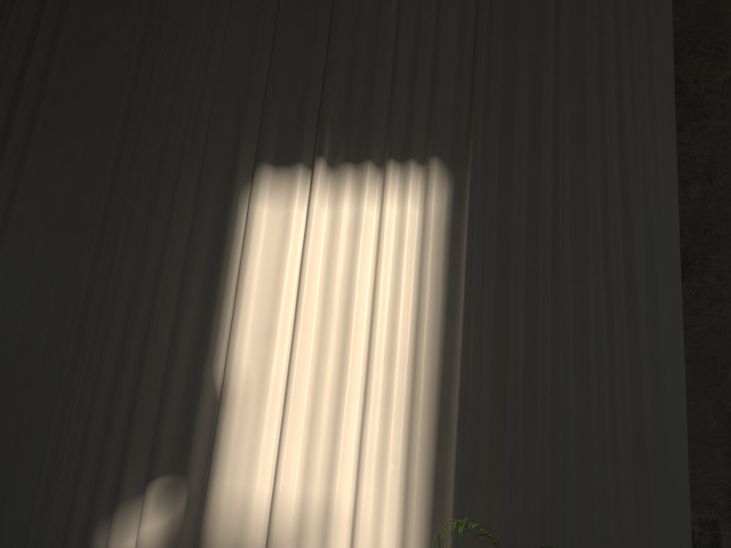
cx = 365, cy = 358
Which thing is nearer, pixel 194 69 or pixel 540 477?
pixel 540 477

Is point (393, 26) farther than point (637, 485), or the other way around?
point (393, 26)

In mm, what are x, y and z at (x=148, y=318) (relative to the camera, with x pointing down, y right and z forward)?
(-362, -1954, 5640)

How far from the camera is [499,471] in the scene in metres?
4.61

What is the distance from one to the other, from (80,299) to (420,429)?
3.37 metres

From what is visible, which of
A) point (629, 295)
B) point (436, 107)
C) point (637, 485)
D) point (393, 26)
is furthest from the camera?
point (393, 26)

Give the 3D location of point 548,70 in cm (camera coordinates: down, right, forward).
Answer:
(-247, 157, 539)

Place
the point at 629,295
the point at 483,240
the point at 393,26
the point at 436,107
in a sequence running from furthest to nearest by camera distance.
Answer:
the point at 393,26 → the point at 436,107 → the point at 483,240 → the point at 629,295

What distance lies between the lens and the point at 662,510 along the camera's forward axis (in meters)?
4.33

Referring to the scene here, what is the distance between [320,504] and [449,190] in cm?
282

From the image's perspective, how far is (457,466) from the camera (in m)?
4.61

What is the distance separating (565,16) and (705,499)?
13.8 ft

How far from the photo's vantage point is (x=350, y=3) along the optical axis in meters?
6.09

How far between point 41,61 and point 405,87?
13.2 ft

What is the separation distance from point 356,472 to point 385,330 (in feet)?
3.81

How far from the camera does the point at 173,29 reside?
6.44 meters

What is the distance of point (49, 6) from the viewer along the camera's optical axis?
6.99m

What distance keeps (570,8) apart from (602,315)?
2866 millimetres

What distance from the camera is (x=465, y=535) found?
15.0ft

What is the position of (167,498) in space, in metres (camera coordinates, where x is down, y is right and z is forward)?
(1.15, -1.63, 5.15)

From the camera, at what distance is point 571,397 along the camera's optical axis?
4669 mm

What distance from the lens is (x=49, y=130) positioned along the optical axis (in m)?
6.50
